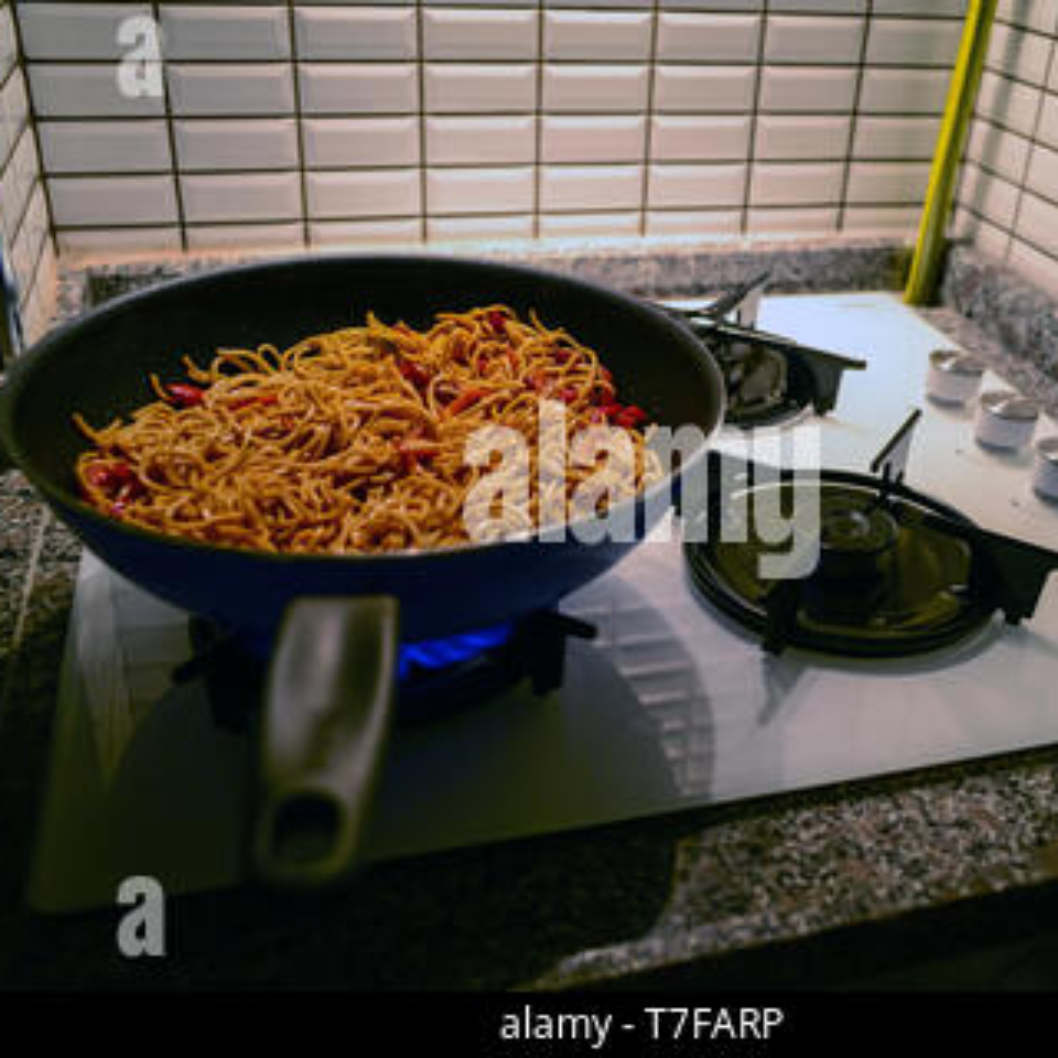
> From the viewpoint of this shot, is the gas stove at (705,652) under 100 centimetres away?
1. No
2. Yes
2.
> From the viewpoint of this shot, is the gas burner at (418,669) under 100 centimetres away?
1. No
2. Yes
2.
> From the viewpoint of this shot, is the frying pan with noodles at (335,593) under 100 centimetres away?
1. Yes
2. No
1.
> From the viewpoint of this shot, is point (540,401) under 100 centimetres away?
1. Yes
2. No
1.
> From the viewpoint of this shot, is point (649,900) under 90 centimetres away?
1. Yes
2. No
1.
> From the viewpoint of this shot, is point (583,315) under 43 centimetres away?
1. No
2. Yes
1.
